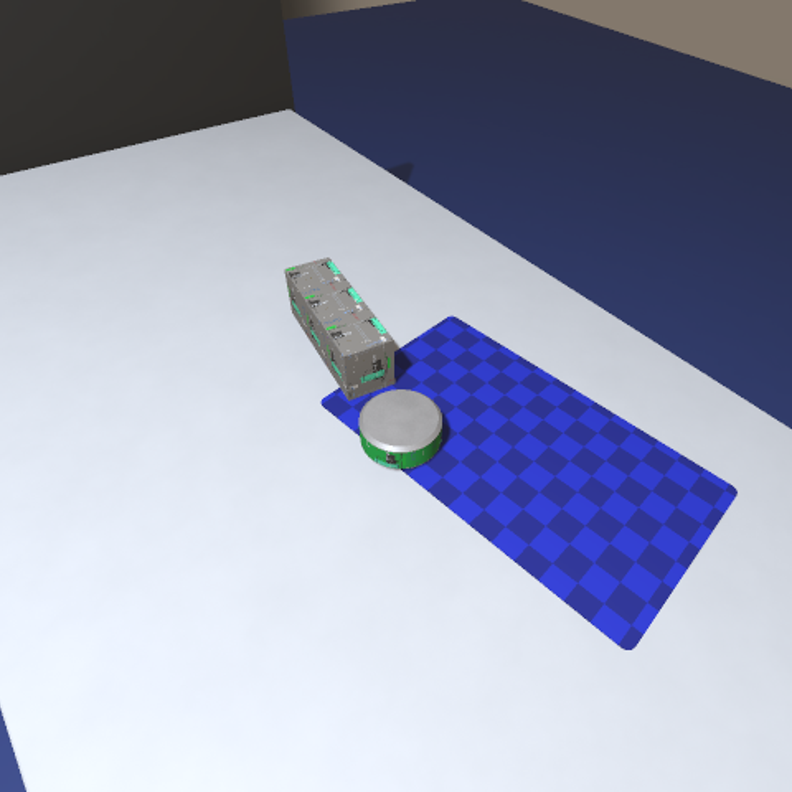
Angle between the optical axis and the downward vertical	44 deg
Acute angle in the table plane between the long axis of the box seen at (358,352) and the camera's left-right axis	63 deg
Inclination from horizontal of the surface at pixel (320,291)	0 deg
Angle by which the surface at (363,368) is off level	90 deg
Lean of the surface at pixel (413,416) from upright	90 deg
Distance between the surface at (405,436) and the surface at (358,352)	0.105 m
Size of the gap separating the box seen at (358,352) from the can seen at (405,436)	0.033 m
